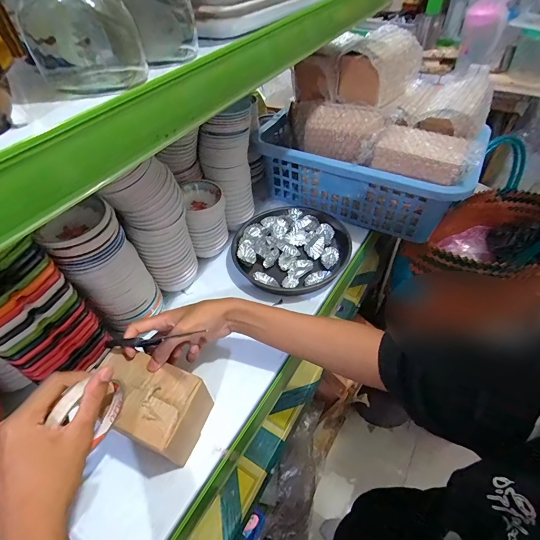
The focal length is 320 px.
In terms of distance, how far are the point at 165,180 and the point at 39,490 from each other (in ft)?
1.124

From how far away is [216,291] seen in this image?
0.577 metres

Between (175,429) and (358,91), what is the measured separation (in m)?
0.647

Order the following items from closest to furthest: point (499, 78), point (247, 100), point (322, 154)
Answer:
point (247, 100) → point (322, 154) → point (499, 78)

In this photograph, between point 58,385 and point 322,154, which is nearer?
point 58,385

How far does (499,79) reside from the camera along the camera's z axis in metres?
1.382

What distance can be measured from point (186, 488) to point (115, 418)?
0.124 meters

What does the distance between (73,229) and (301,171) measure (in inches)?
16.14

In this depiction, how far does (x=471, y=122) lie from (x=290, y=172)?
0.317 meters

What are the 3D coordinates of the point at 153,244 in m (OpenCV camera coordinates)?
(-0.171, -0.038, 0.472)

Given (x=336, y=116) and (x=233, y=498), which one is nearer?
(x=233, y=498)

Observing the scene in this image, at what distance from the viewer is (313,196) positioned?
2.175 ft

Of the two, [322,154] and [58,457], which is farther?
[322,154]

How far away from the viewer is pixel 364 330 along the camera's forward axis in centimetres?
41.6

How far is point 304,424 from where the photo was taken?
83.2 cm

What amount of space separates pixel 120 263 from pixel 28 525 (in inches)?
10.67

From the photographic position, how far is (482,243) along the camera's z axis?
0.732 meters

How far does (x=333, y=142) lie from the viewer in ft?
1.864

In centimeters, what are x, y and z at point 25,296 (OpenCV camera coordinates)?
(-25.4, 2.7, 33.2)

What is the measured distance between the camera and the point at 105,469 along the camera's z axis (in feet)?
1.294

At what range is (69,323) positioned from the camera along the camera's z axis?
0.391m

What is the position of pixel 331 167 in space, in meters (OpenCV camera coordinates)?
(0.111, -0.185, 0.575)

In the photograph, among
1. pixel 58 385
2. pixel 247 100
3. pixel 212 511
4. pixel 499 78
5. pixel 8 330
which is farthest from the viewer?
pixel 499 78
